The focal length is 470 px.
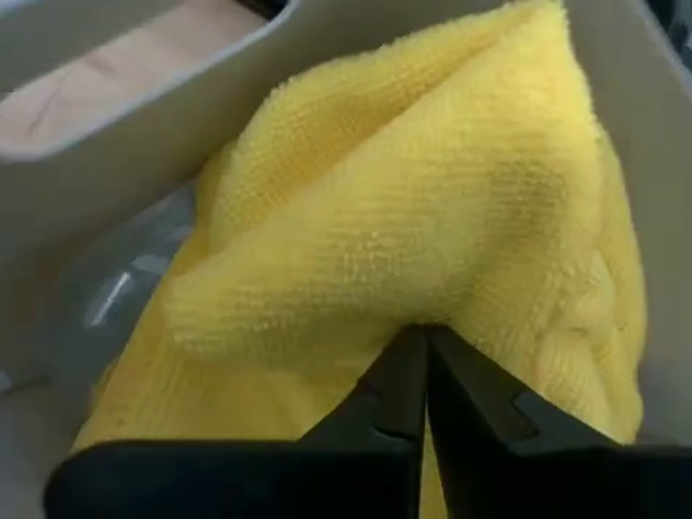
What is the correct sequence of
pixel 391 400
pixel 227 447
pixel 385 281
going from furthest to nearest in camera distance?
pixel 385 281 > pixel 391 400 > pixel 227 447

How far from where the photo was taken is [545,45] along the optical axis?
0.083m

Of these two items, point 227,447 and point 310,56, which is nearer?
point 227,447

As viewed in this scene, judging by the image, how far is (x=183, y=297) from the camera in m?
0.095

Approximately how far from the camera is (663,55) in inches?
3.64

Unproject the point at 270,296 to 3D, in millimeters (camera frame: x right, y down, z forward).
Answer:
(-14, 7, 90)

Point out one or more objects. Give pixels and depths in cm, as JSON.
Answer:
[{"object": "yellow towel", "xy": [397, 216], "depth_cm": 8.5}]

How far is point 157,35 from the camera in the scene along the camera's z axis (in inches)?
5.75

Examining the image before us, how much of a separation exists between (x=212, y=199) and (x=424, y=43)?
6.3cm

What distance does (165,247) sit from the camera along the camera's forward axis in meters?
0.134

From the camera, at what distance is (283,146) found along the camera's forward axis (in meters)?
0.098

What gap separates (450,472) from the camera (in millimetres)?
82

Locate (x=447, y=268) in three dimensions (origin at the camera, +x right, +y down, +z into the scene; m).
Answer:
(0.020, 0.002, 0.092)

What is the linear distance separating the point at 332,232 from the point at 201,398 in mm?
51

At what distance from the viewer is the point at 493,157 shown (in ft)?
0.271

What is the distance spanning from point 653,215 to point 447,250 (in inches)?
2.44

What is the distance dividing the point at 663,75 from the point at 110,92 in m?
0.144

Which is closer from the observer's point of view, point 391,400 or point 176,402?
point 391,400
